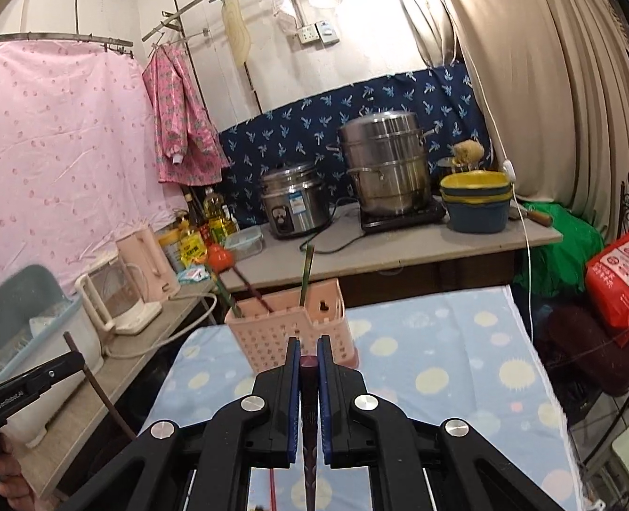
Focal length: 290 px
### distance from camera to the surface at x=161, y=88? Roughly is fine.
around 41 inches

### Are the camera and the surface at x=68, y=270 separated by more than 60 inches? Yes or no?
no

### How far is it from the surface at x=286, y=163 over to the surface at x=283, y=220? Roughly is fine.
around 14 inches

